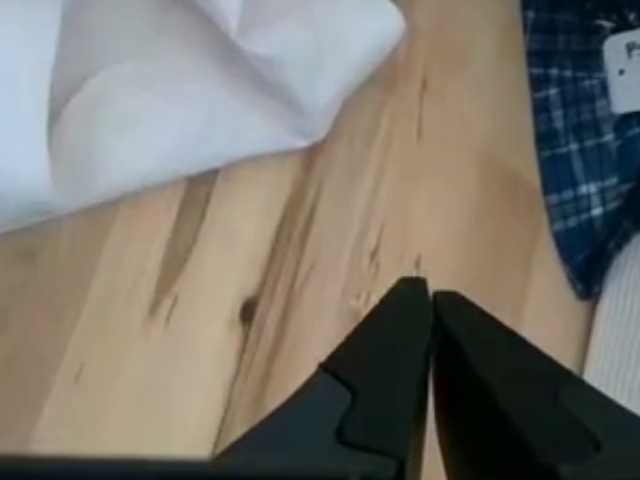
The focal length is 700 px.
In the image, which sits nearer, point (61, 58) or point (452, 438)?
point (452, 438)

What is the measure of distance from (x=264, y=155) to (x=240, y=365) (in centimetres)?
6.7

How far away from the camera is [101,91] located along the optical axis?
0.643 ft

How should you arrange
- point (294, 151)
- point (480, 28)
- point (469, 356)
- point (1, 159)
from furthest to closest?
point (480, 28)
point (294, 151)
point (1, 159)
point (469, 356)

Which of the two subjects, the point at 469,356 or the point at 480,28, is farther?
the point at 480,28

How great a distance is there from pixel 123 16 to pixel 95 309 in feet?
0.275

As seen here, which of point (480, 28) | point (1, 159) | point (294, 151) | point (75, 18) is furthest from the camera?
point (480, 28)

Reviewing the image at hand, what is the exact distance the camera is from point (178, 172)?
208mm

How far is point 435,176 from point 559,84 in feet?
0.250

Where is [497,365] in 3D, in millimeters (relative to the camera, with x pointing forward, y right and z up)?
(75, 19, -14)

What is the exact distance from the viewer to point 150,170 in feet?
0.666

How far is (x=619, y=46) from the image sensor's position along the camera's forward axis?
11.25 inches

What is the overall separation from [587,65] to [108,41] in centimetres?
20.1

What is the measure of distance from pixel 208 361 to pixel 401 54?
138 mm

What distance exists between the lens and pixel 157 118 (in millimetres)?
205

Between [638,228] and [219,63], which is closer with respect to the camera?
[219,63]

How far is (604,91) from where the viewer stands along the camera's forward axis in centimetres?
29.1

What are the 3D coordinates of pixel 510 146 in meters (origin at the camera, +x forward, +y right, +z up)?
(0.300, 0.084, 0.041)

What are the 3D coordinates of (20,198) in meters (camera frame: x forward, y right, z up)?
(0.164, -0.069, 0.010)

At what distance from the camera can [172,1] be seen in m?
0.211

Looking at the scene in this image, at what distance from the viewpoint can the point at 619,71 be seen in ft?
0.941

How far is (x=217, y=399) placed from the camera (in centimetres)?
21.1

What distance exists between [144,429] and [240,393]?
0.102 ft
